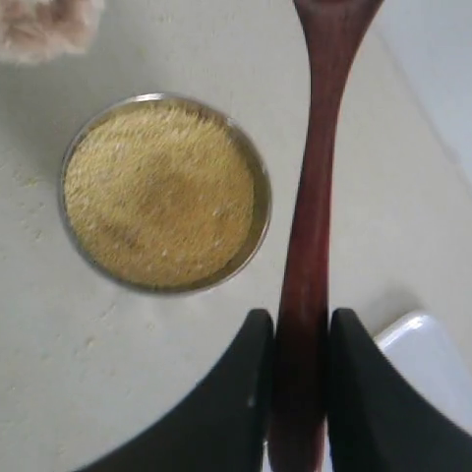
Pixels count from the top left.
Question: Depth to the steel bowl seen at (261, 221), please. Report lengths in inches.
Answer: 13.6 in.

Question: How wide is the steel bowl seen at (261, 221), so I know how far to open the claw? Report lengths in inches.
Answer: 5.3 in.

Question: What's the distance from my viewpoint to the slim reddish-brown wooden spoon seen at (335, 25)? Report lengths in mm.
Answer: 123 mm.

